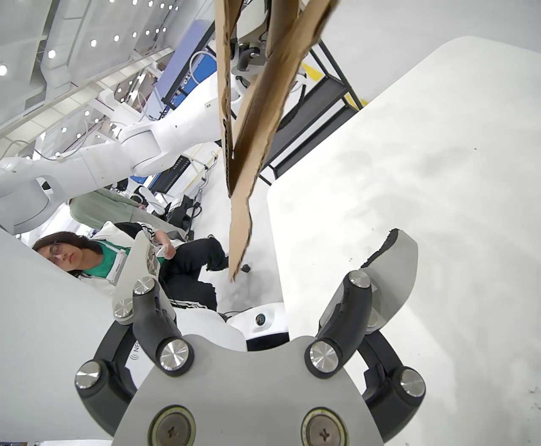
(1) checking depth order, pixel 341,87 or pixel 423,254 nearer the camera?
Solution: pixel 423,254
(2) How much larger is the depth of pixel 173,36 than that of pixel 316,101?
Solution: 3686 mm
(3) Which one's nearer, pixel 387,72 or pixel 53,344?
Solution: pixel 53,344
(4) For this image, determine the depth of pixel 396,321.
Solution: 269 mm
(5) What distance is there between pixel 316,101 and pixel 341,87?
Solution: 177 mm
